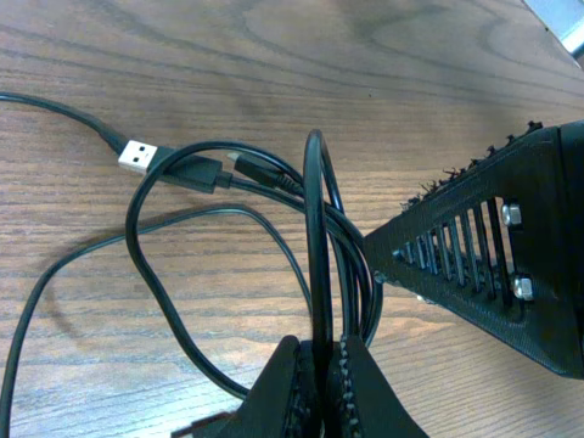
With the surface at 381,271 set to zero depth, the surface at 12,21 sits at 9.3 centimeters.
The estimated depth of the surface at 560,62 from the camera is 40.2 centimeters.
Seen from the camera, the surface at 419,348 lies at a depth of 29.6 centimeters.
Of the surface at 557,413 and the surface at 567,230, the one in front from the camera's view is the surface at 567,230.
The surface at 290,18 lies at roughly 30.6 centimeters from the camera.
